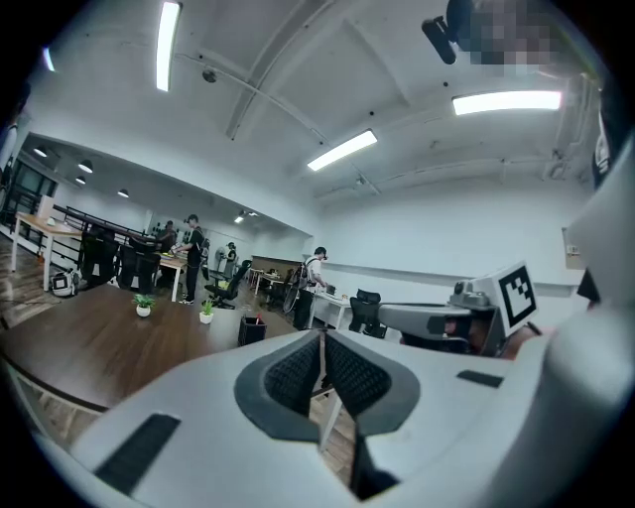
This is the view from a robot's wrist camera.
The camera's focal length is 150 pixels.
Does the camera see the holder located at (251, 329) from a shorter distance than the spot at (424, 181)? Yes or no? Yes
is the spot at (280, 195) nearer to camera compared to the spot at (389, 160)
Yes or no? No
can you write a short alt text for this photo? a fisheye view from a robot gripper of a bright open room with tables, office chairs and a few people standing around.
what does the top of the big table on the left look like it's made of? it looks like dark brown wood or a wood-look laminate.
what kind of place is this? an open indoor office or workshop space
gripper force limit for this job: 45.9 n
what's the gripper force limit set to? the gripper force limit is set to 45.9 n.
